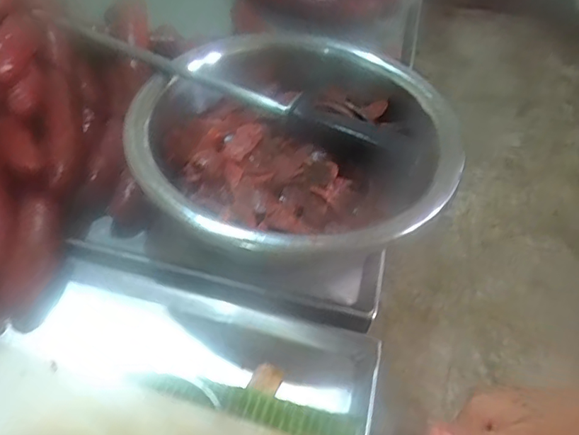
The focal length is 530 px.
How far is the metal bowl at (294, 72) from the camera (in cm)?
49.3
